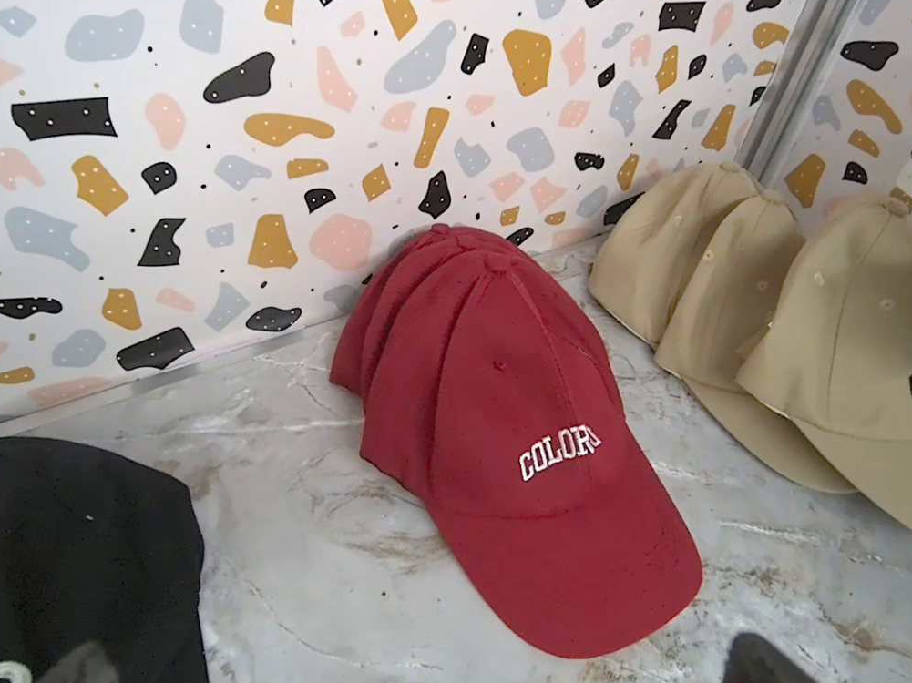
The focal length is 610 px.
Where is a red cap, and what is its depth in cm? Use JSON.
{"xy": [494, 413], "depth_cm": 38.7}
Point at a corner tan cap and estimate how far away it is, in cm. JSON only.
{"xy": [907, 410], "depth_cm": 41.1}
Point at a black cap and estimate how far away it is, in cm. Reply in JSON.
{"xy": [8, 550], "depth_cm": 29.3}
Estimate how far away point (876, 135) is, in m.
0.60
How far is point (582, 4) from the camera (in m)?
0.48
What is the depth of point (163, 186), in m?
0.41
